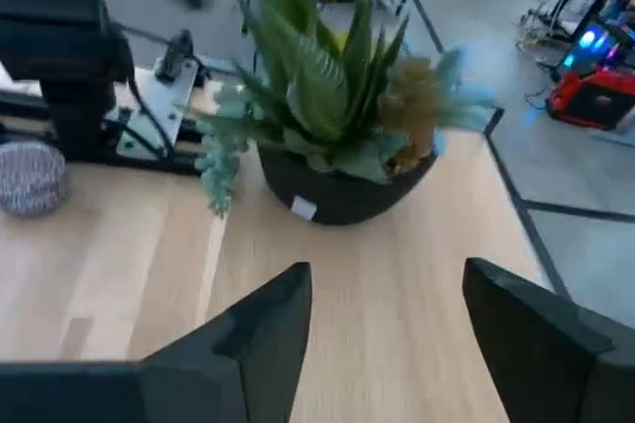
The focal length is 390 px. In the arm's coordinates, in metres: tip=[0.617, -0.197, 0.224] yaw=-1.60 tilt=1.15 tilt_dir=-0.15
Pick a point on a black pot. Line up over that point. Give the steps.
Black pot: pixel (343, 194)
Going straight down, the gripper lands at: (331, 384)
Gap right in the picture ≈ -0.004 m
Gap up in the picture ≈ 0.086 m
Picture right, in the arm's axes = (cos(yaw), sin(yaw)) = (cos(-1.60), sin(-1.60)) = (-0.029, -1.000)
Picture up, in the arm's axes = (-sin(yaw), cos(yaw)) = (1.000, -0.029)
Move = gap right * picture right + gap up * picture up = -0.004 * (-0.029, -1.000) + 0.086 * (1.000, -0.029) = (0.086, 0.002) m
New position = tip + move = (0.617, -0.197) + (0.086, 0.002) = (0.703, -0.195) m
Distance to move = sqrt(0.086^2 + 0.002^2) = 0.086 m
Lined up before the move (within 0.02 m)? 0.086 >= 0.02, so no
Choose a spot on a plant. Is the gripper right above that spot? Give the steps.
Plant: pixel (331, 84)
Going straight down, the gripper lands at: (331, 384)
Gap right in the picture ≈ -0.022 m
Gap up in the picture ≈ 0.100 m
Picture right, in the arm's axes = (cos(yaw), sin(yaw)) = (cos(-1.60), sin(-1.60)) = (-0.029, -1.000)
Picture up, in the arm's axes = (-sin(yaw), cos(yaw)) = (1.000, -0.029)
Move = gap right * picture right + gap up * picture up = -0.022 * (-0.029, -1.000) + 0.100 * (1.000, -0.029) = (0.101, 0.019) m
New position = tip + move = (0.617, -0.197) + (0.101, 0.019) = (0.718, -0.178) m
Distance to move = sqrt(0.101^2 + 0.019^2) = 0.103 m
Lined up (within 0.02 m)? 0.103 >= 0.02, so no
